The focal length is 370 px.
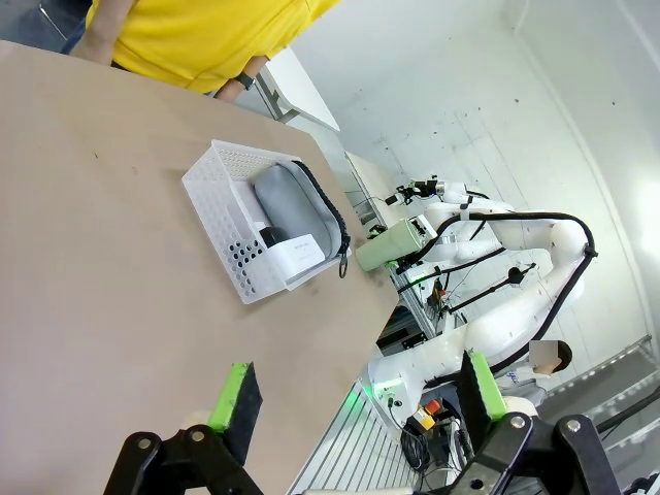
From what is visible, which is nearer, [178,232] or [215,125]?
[178,232]

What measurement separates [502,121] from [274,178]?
122.60 inches

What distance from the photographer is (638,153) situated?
1962mm

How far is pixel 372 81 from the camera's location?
342.7 cm

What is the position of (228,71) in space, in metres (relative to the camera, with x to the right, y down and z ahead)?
(-0.204, -0.364, 0.674)

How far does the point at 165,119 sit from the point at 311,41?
2.520 meters

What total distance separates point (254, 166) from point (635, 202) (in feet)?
10.430

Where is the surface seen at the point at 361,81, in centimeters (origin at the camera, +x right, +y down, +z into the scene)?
(30.3, -165.8, 336.8)

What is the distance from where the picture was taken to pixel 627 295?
110.96 inches

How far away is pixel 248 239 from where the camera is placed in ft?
1.448

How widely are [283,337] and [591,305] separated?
141.53 inches

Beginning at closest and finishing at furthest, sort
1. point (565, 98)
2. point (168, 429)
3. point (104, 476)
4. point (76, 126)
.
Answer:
point (104, 476)
point (168, 429)
point (76, 126)
point (565, 98)

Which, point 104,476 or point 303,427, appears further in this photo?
point 303,427

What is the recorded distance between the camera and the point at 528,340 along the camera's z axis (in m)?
0.872

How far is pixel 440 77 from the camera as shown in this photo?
316.4 centimetres

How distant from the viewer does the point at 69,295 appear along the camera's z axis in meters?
0.260

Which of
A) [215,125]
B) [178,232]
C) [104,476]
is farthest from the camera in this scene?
[215,125]

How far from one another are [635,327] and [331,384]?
383.4 cm

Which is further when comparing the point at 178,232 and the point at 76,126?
the point at 178,232

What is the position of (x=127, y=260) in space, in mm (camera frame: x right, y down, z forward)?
(-202, 7, 336)

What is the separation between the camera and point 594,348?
9.851ft

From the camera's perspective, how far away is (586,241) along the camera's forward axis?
2.724 ft

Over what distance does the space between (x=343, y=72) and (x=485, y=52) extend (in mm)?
1360
